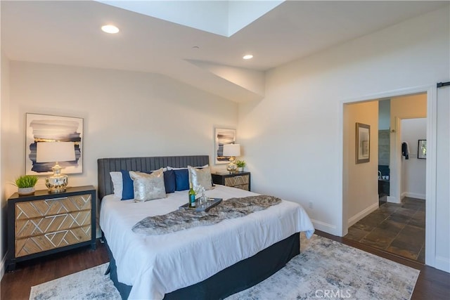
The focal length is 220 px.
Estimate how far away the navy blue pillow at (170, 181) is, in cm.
362.4
